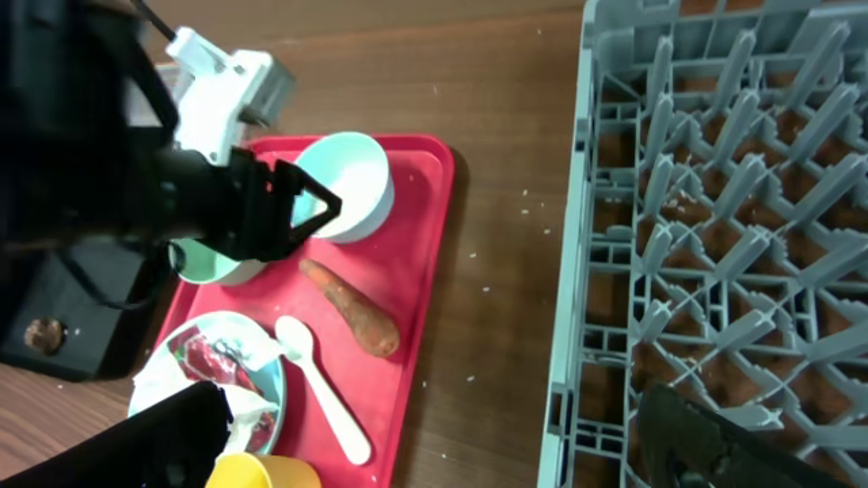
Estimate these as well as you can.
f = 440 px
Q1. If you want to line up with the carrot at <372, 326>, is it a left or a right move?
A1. For the carrot at <372, 326>, it's left.

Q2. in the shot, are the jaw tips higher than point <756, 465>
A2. Yes.

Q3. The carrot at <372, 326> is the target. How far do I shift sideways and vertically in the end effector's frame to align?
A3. Shift 0.051 m left and 0.152 m down.

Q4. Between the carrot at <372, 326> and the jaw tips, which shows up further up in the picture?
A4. In the picture, the carrot at <372, 326> appears further up.

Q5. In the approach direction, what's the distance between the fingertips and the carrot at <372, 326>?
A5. It's 0.244 m.

